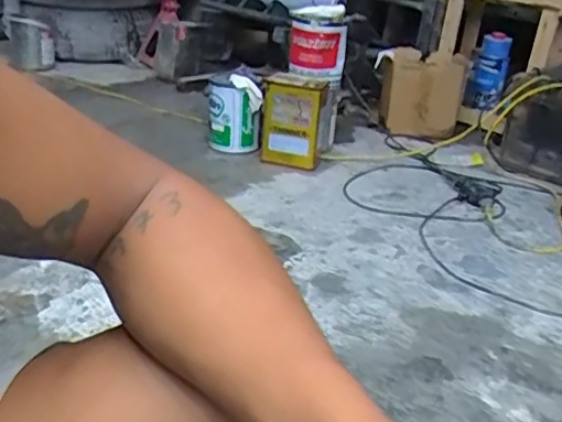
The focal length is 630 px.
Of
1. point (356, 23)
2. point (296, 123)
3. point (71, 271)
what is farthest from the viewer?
point (356, 23)

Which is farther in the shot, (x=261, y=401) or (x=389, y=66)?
(x=389, y=66)

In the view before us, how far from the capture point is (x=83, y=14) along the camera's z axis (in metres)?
2.527

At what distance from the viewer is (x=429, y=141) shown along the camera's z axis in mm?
2009

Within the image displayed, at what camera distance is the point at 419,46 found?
6.924 feet

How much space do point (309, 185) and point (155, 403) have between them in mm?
1393

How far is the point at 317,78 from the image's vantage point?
1.678 meters

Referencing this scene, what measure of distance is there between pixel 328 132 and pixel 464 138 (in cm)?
42.8

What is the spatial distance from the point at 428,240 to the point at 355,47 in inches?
32.20

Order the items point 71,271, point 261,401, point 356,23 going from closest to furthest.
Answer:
point 261,401, point 71,271, point 356,23

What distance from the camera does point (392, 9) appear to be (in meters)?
2.233

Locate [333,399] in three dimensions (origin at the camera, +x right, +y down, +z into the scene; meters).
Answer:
(0.021, 0.076, 0.255)

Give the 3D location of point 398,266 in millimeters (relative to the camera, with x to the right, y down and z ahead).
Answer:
(251, 118, 1348)

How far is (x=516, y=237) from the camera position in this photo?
58.94 inches

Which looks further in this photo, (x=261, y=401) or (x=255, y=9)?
(x=255, y=9)

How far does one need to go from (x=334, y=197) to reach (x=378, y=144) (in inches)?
18.91

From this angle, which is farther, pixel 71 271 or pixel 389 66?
pixel 389 66

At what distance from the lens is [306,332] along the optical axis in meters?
0.291

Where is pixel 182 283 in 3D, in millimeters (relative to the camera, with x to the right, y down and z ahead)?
(-50, 37, 318)

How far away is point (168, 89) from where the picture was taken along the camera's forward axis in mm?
2344

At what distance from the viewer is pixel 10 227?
297 mm

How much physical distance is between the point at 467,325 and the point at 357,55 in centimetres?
126.4

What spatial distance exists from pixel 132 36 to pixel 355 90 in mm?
938
